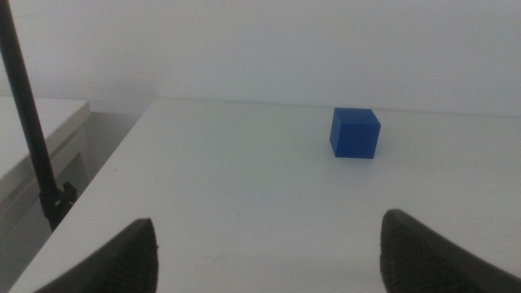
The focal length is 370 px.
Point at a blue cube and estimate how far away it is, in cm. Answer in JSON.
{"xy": [355, 127], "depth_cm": 46.3}
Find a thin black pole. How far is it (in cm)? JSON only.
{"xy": [57, 199], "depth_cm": 48.1}
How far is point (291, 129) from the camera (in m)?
0.560
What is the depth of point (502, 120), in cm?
61.1
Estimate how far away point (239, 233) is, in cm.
36.1
